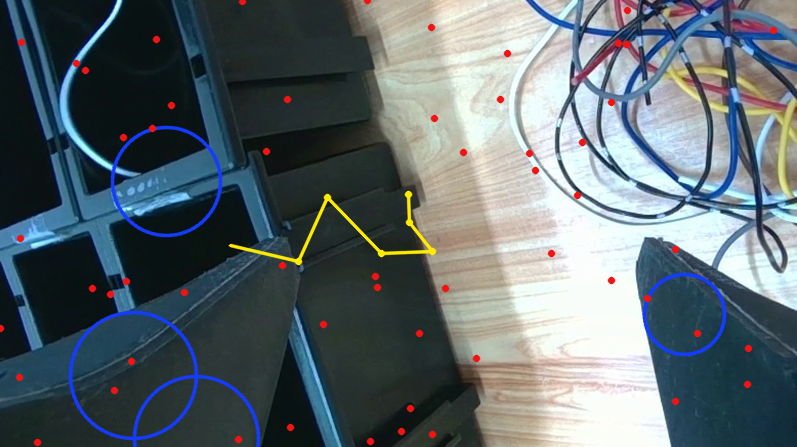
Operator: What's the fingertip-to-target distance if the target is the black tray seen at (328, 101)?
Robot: Approx. 12.7 cm.
